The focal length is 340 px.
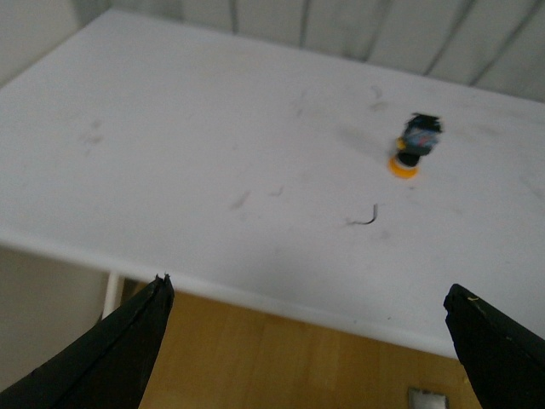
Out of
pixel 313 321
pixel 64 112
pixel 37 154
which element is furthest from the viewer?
pixel 64 112

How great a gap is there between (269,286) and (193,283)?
75 millimetres

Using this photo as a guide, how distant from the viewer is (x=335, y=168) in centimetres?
46.9

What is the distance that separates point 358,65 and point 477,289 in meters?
0.456

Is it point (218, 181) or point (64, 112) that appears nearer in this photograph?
point (218, 181)

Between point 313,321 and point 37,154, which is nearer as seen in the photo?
point 313,321

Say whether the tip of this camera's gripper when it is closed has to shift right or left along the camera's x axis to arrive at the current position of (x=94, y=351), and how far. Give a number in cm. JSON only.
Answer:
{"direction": "left", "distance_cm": 4.6}

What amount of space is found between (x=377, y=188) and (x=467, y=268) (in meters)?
0.143

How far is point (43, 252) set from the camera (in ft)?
1.126

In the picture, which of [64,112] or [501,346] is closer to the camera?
[501,346]

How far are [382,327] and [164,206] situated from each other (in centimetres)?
26.9

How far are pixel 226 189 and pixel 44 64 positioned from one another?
0.411 m

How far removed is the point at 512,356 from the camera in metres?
0.074

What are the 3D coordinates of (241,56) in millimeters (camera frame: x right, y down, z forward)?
(-60, -288, 639)

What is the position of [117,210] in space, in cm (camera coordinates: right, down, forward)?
(-17.9, 0.1, 38.6)

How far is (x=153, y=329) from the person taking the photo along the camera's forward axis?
0.290 ft

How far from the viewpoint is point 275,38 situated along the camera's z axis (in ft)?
1.889

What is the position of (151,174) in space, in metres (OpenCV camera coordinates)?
(-0.155, -0.044, 0.429)

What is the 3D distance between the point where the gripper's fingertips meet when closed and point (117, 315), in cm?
5.1

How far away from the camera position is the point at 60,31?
54.5 cm

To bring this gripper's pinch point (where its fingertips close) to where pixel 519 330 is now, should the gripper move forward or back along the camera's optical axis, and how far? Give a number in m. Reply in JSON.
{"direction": "back", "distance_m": 0.023}

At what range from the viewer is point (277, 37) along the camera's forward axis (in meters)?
0.573

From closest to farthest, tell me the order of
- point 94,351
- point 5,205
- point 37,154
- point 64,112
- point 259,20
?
point 94,351 < point 5,205 < point 37,154 < point 64,112 < point 259,20

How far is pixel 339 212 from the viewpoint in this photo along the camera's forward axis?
416mm

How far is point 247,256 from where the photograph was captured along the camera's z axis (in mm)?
361

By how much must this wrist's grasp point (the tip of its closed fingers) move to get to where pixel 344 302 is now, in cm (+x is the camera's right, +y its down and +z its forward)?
(6.2, 7.1, 23.6)

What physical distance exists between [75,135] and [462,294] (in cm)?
50.7
